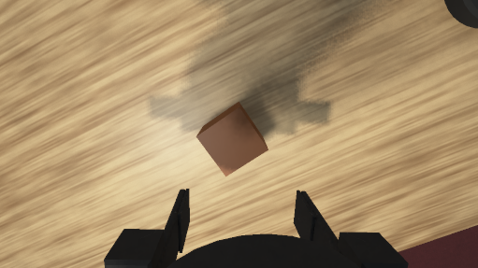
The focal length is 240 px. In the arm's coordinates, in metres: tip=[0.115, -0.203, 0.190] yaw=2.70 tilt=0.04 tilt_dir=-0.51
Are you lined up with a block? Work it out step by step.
Block: at (232, 139)
Spot straight below the gripper: (240, 152)
Error right in the picture ≈ -0.006 m
Error up in the picture ≈ 0.011 m
Picture right, in the arm's axes = (cos(yaw), sin(yaw)) = (cos(2.70), sin(2.70)) = (-0.904, 0.427)
Picture up, in the arm's axes = (-sin(yaw), cos(yaw)) = (-0.427, -0.904)
Move = error right × picture right + error up × picture up = -0.006 × (-0.904, 0.427) + 0.011 × (-0.427, -0.904) = (0.001, -0.013) m
Goal = tip + move = (0.115, -0.203) + (0.001, -0.013) = (0.116, -0.216) m
Distance to move = √(0.001² + (-0.013)²) = 0.013 m
Lined up (within 0.02 m)? 0.013 < 0.02, so yes
